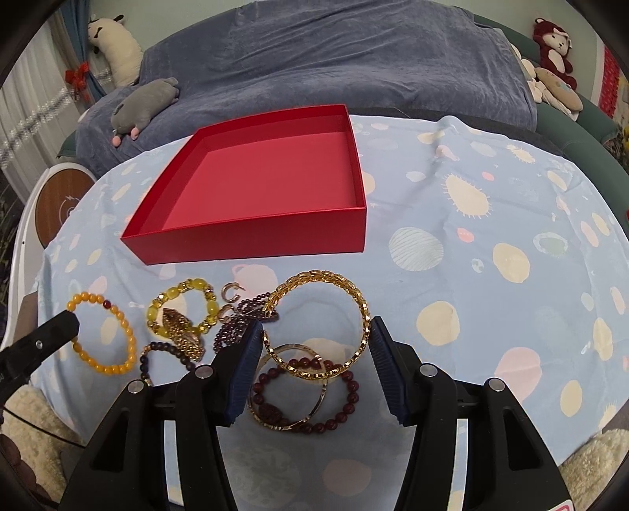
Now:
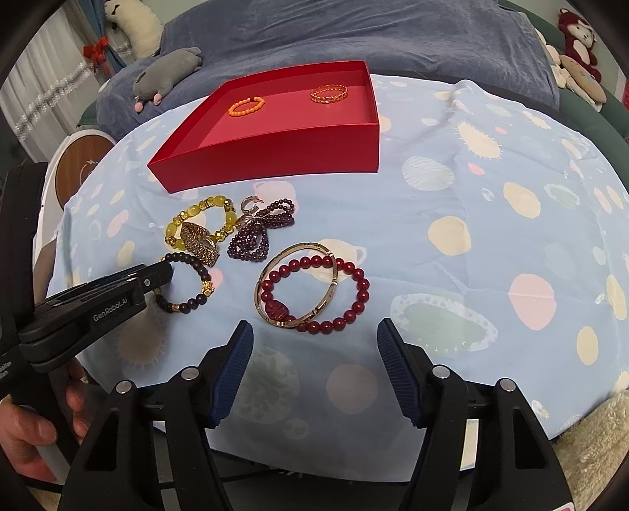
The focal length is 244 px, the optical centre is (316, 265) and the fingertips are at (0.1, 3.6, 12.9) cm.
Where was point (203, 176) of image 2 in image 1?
[180, 253]
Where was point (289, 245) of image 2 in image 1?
[276, 345]
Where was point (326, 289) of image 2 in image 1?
[317, 395]
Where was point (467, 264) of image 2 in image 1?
[455, 352]
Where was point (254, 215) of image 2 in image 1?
[237, 307]
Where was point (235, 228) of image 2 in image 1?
[218, 321]
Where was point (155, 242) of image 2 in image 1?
[137, 325]
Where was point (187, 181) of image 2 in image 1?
[163, 255]
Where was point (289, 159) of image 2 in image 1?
[271, 241]
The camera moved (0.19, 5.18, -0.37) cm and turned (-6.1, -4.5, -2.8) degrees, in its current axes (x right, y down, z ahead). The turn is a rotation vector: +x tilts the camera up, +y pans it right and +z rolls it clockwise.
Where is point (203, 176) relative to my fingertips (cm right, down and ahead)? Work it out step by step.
Same point in image 1: (180, 253)
Lens distortion: too large to triangulate
Estimated depth ≈ 22.0 cm
Right of the camera ≈ -11.6 cm
Down from the camera ≈ -9.1 cm
From the fingertips = (right, down, depth) − fingertips = (-11.6, -9.1, 22.0) − (0.1, 3.6, 12.9) = (-11.7, -12.7, 9.1) cm
Between the fingers? no
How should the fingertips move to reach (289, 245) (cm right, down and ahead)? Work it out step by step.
Same point in image 1: (276, 345)
Lens distortion: small
Without the rotation = (276, 345) rotated by (6.1, 4.5, 2.8) degrees = (293, 315)
Shift in y = 315 − 245 = 70 px
Pixels from centre = 315 − 265 = 50 px
Depth = (focal length × move down − pixels from centre × move ahead) ÷ shift = (244 × 5.18 − 50 × (-0.37)) ÷ 70 = (1263.92 − (-18.5)) ÷ 70 = 1282.42 ÷ 70 = 18.3 cm
Right of the camera = (x − centre x) × depth ÷ focal length = (289 − 316) × 18.3 ÷ 244 = -2.0 cm
Down from the camera = (y − centre y) × depth ÷ focal length = (245 − 265) × 18.3 ÷ 244 = -1.5 cm
From the fingertips = (right, down, depth) − fingertips = (-2.0, -1.5, 18.3) − (0.1, 3.6, 12.9) = (-2.1, -5.1, 5.4) cm
Between the fingers? no
